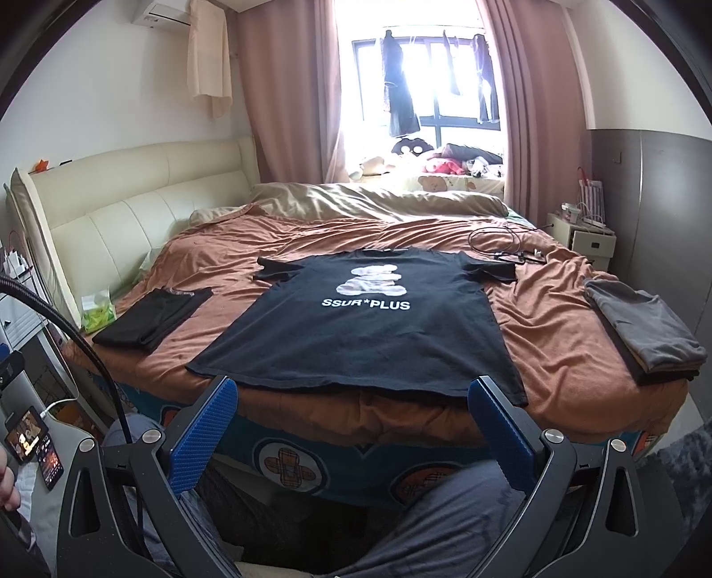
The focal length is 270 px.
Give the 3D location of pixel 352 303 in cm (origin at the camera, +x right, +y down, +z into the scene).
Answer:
(-0.2, -0.2, 64.3)

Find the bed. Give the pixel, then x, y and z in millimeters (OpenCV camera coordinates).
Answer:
(578, 337), at (452, 66, 439)

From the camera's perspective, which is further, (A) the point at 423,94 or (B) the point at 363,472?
(A) the point at 423,94

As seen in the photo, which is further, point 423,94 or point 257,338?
point 423,94

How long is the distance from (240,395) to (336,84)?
6.453 ft

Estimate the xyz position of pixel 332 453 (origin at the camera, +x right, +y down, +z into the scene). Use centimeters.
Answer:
(-3.6, 25.7, 44.7)

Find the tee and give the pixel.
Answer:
(360,329)

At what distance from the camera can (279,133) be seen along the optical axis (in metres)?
1.750

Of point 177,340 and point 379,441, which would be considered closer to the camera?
point 379,441

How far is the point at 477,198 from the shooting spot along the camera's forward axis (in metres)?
1.430

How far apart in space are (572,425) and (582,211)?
5.870ft

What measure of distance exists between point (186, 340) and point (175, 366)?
0.100 m

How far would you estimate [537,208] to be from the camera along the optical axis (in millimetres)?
1644

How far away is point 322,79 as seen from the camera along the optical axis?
1491mm

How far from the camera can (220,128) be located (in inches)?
63.34

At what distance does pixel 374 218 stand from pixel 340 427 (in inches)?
47.75

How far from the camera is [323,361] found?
0.466 metres

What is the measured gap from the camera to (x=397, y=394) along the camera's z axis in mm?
371

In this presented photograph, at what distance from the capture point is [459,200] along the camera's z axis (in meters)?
1.451
